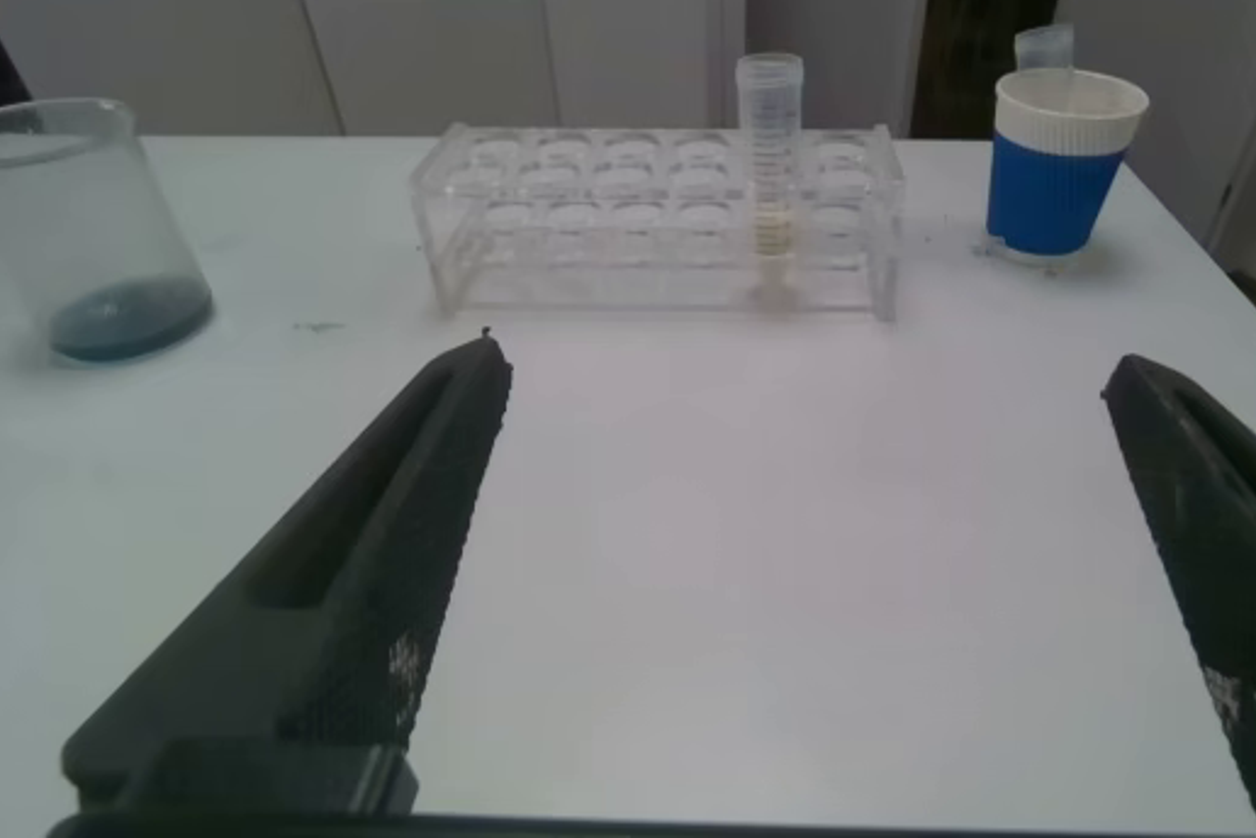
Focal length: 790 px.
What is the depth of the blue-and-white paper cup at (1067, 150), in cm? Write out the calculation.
Physical size ≈ 10.4 cm
Opposite edges: (1060, 262), (1073, 73)
Apparent size = √((1073 − 1060)² + (262 − 73)²) = 189 px
Depth = focal length × physical size / apparent size = 790 × 10.4 / 189 = 43.5 cm
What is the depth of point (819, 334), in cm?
40.2
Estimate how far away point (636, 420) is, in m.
0.353
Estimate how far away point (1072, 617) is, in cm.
27.4
